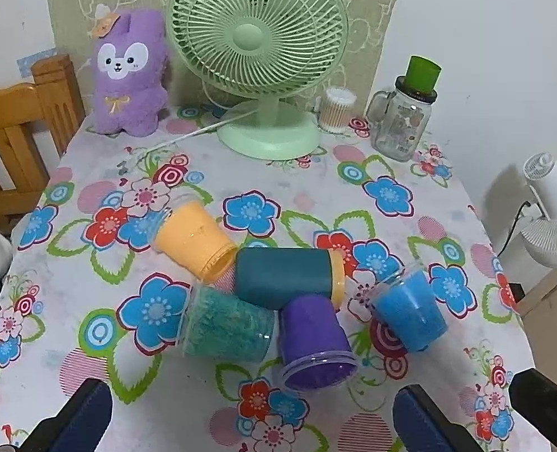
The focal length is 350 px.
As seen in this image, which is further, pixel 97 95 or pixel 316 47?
pixel 97 95

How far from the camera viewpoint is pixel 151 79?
49.9 centimetres

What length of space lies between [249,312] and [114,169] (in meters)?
0.34

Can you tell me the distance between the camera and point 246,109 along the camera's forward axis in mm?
581

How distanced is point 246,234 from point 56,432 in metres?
0.36

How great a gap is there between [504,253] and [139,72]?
4.160ft

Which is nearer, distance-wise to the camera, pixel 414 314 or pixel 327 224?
pixel 414 314

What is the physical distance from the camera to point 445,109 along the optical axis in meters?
0.67

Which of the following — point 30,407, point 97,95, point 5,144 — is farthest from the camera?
point 5,144

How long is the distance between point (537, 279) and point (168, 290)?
1.53 meters

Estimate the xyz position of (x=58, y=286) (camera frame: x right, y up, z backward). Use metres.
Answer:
(-0.261, -0.063, -0.343)

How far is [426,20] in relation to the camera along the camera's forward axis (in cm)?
51.6

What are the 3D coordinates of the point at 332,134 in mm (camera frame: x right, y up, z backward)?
(99, 168, -610)

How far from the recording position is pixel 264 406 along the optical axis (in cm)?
29.2

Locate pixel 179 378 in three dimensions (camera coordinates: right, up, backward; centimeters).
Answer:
(-9.6, -14.6, -29.8)

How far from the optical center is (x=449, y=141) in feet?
2.39

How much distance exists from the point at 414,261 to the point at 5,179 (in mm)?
904

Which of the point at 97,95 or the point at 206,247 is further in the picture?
the point at 97,95

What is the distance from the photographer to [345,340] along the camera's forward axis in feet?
0.95

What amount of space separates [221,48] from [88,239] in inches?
11.44

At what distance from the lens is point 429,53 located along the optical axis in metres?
0.57

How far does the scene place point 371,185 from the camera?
52.8 centimetres

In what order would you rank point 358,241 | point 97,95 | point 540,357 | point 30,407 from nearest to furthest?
point 30,407 → point 358,241 → point 97,95 → point 540,357
